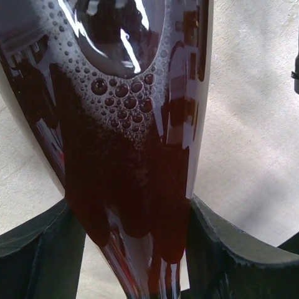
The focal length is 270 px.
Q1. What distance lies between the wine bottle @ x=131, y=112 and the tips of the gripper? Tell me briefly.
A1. Estimated at 7.7 cm.

